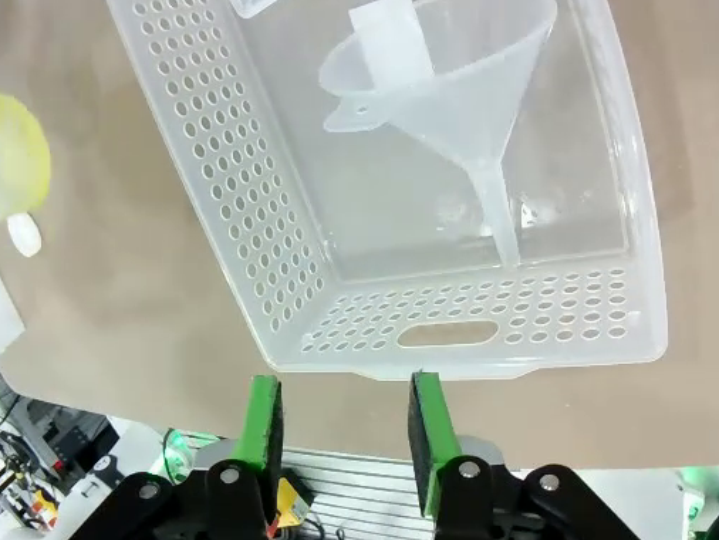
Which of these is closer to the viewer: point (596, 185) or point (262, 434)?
Point (262, 434).
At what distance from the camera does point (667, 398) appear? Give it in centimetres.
Roughly 27.7 centimeters.
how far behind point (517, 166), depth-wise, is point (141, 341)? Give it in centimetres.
Roughly 23.6 centimeters.
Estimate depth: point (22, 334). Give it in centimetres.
Roughly 65.4 centimeters.
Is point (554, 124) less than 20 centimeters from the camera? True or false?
False.
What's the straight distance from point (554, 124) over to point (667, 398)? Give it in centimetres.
Roughly 18.3 centimeters.
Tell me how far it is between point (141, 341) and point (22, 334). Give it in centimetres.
Roughly 32.3 centimeters.
